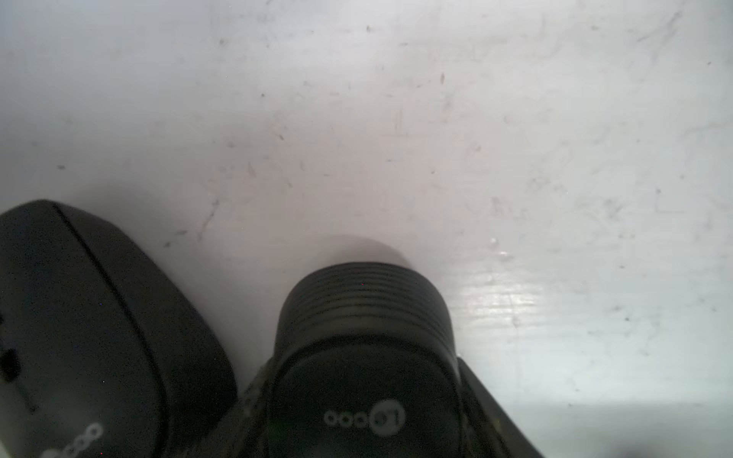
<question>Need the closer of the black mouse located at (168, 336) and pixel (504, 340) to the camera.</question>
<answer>black mouse located at (168, 336)</answer>
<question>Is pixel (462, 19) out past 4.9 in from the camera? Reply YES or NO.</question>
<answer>NO.</answer>
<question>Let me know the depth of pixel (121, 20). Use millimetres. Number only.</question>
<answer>80</answer>
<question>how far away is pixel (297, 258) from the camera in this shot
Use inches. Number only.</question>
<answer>3.5</answer>
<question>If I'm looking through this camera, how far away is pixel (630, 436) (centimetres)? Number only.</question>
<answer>9.6</answer>
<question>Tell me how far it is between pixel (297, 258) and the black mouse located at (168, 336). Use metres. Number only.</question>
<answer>0.040</answer>
